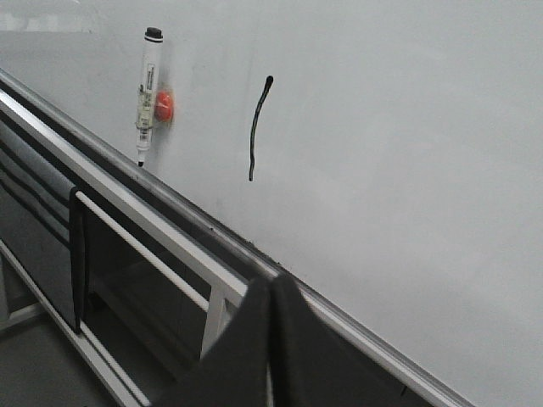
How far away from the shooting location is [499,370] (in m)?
0.248

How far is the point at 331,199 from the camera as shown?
299 millimetres

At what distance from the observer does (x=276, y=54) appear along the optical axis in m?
0.301

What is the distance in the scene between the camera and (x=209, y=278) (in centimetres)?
41.8

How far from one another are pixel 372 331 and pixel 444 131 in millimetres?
153

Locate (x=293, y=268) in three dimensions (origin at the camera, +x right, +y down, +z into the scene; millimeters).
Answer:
(15, 61, 341)

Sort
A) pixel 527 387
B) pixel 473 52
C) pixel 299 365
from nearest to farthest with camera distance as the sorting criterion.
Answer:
pixel 299 365, pixel 473 52, pixel 527 387

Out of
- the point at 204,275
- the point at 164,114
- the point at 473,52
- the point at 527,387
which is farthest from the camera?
the point at 204,275

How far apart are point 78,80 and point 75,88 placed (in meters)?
0.014

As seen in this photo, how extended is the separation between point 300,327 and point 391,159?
0.196m

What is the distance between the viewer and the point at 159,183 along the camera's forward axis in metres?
0.443

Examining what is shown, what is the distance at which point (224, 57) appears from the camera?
1.099 feet

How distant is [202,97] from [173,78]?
0.042 meters

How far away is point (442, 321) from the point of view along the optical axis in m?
0.265

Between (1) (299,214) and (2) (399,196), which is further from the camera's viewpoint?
(1) (299,214)

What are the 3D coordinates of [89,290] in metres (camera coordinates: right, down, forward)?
(-0.307, 0.159, 0.694)

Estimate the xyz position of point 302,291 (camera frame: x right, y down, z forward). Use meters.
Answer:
(0.022, 0.079, 0.338)

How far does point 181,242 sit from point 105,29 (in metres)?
0.238

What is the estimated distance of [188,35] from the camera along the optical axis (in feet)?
1.173

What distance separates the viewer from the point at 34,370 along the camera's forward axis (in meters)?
1.134

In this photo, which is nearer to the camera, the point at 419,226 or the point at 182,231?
the point at 419,226

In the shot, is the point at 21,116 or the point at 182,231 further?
the point at 21,116

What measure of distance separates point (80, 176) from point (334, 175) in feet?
1.329
